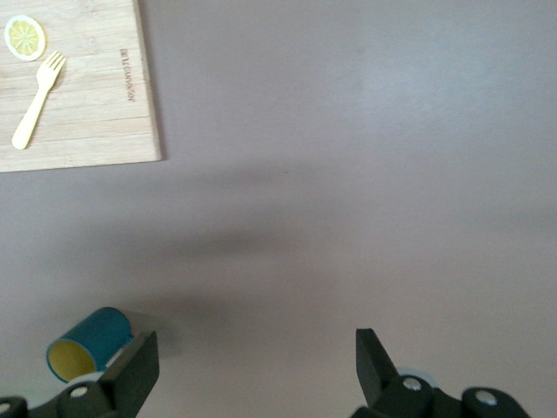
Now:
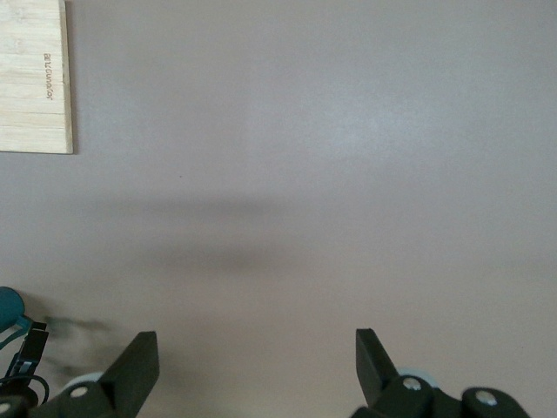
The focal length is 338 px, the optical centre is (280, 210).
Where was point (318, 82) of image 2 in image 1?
[454, 34]
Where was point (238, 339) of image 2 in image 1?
hidden
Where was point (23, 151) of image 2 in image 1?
[109, 163]
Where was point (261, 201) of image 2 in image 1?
[386, 191]
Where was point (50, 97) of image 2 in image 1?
[132, 99]
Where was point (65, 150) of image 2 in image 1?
[154, 156]
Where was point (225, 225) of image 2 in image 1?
[344, 222]
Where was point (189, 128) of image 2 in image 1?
[292, 114]
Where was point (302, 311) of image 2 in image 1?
[440, 313]
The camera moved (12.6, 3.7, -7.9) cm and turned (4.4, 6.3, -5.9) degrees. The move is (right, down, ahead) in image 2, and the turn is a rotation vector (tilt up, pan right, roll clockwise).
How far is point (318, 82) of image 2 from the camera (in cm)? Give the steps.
Match in image 1: (454, 34)
Lens distortion: small
With the camera's turn undone = (454, 34) rotated by (-4.4, -6.3, 5.9) degrees = (419, 89)
Disparity in x = 419 − 318 = 101 px
Pixels from centre = 419 − 280 = 139 px
Depth = (focal length × move right − pixels from centre × move ahead) ÷ disparity = (338 × 12.6 − 139 × (-7.9)) ÷ 101 = (4258.8 − (-1098.1)) ÷ 101 = 5356.9 ÷ 101 = 53.0 cm
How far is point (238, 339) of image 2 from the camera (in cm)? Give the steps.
Match in image 1: hidden, so can't triangulate
Depth ≈ 59.9 cm
